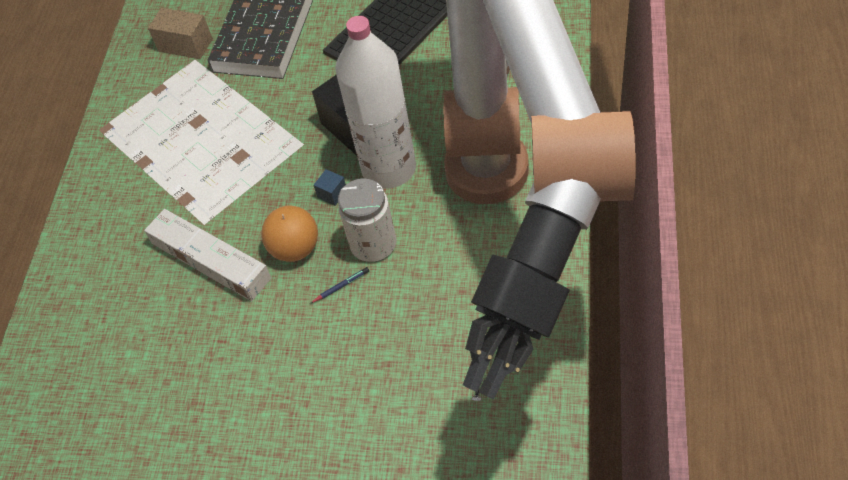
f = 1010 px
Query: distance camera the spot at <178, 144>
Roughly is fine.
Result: 167 cm
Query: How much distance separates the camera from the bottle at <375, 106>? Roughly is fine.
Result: 141 cm
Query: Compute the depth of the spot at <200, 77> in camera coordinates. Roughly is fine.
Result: 175 cm
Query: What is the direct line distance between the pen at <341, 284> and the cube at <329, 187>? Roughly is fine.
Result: 16 cm
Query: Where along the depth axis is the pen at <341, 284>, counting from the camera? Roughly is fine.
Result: 148 cm
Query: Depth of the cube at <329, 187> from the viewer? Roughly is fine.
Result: 154 cm
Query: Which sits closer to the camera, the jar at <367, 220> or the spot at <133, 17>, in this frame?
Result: the jar at <367, 220>
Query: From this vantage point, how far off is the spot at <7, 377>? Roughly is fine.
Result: 146 cm
